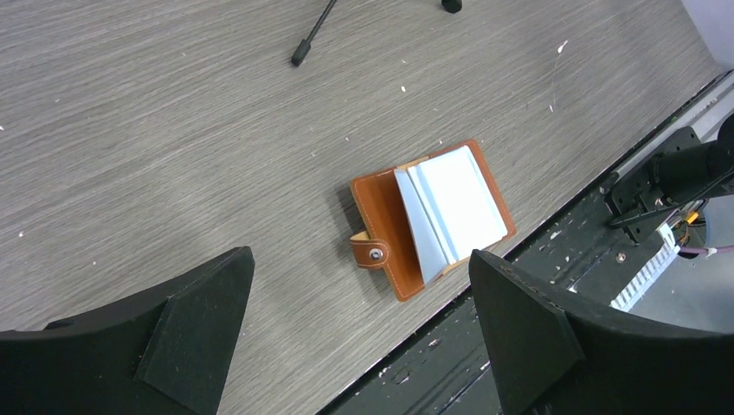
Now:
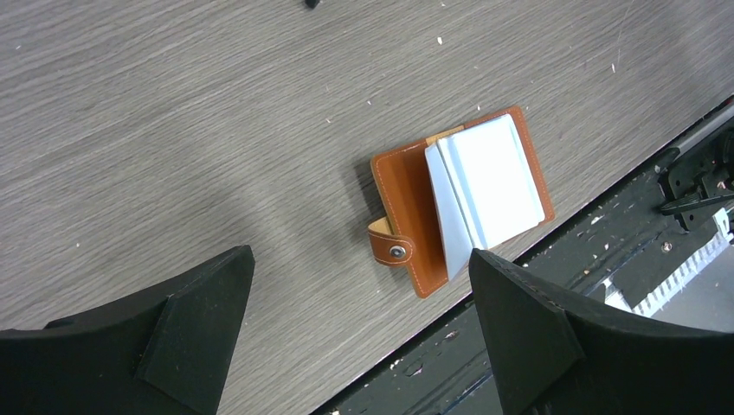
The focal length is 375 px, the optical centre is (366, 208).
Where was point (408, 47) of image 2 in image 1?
[378, 95]
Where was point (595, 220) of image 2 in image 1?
[553, 236]
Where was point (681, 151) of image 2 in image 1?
[620, 175]
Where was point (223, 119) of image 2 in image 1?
[224, 154]
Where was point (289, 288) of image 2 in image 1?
[282, 300]
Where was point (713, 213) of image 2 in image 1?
[656, 227]
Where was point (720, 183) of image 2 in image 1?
[657, 200]
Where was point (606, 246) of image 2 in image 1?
[567, 259]
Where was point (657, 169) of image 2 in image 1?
[601, 190]
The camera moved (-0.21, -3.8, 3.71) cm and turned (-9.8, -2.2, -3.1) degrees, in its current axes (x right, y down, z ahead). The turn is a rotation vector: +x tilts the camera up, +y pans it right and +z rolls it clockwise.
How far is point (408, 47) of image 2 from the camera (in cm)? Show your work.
Same point in image 1: (378, 95)
Lens distortion: small
Without the rotation = (378, 95) rotated by (9.8, 2.2, 3.1) degrees = (402, 21)
Disparity in y = 21 - 47 = -26 px
Pixels from centre = 21 - 208 = -187 px
Depth = (focal length * move down - pixels from centre * move ahead) / disparity = (375 * (-3.8) - (-187) * 3.71) / (-26) = (-1425 - (-693.77)) / (-26) = -731.23 / (-26) = 28.1 cm
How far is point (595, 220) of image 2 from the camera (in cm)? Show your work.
Same point in image 1: (553, 236)
Lens distortion: small
Without the rotation = (553, 236) rotated by (9.8, 2.2, 3.1) degrees = (571, 182)
Disparity in y = 182 - 220 = -38 px
Pixels from centre = 182 - 208 = -26 px
Depth = (focal length * move down - pixels from centre * move ahead) / disparity = (375 * (-3.8) - (-26) * 3.71) / (-38) = (-1425 - (-96.46)) / (-38) = -1328.54 / (-38) = 35.0 cm
